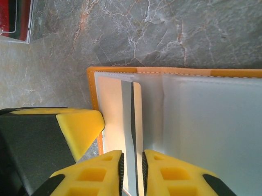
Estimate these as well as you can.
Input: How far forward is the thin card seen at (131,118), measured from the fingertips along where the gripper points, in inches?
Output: 0.7 in
